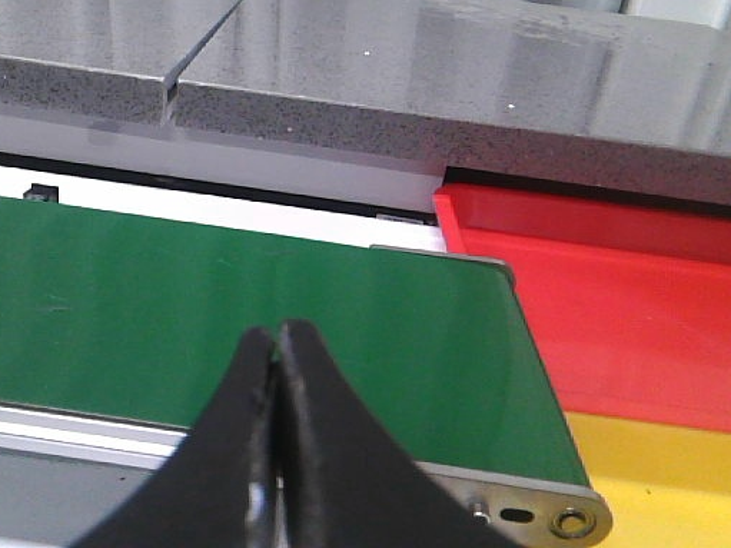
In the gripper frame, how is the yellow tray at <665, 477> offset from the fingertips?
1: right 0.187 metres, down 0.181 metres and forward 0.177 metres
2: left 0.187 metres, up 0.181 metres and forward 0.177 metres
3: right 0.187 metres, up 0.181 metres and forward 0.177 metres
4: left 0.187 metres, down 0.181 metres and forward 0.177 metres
1

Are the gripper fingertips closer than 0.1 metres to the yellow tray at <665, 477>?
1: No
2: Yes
1

